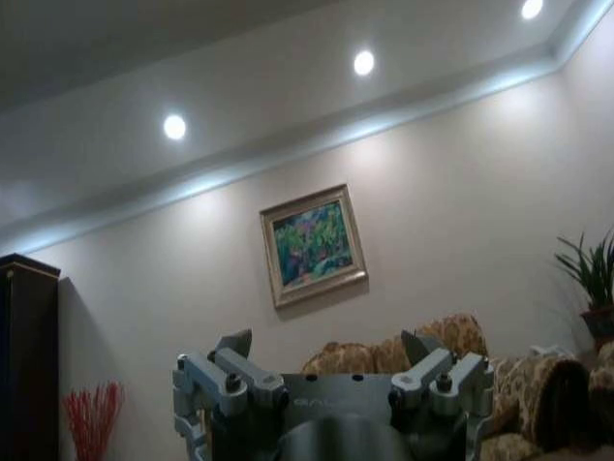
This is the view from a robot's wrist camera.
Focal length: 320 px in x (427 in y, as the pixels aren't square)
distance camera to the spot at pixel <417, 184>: 2.79 metres
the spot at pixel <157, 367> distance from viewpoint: 2.54 metres
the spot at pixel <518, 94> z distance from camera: 2.93 metres
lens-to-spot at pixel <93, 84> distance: 2.02 metres
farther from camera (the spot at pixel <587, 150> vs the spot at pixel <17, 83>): the spot at pixel <587, 150>
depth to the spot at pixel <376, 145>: 2.91 metres
